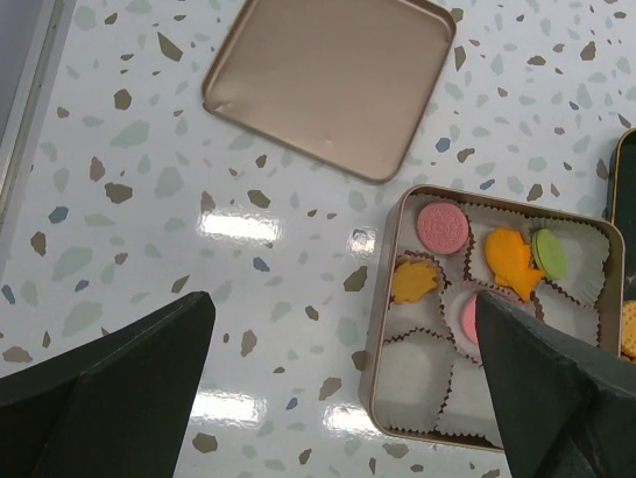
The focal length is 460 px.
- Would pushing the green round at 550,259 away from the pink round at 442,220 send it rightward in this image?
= yes
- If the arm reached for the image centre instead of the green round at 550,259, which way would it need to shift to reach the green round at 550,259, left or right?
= right
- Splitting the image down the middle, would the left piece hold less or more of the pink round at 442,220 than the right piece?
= less
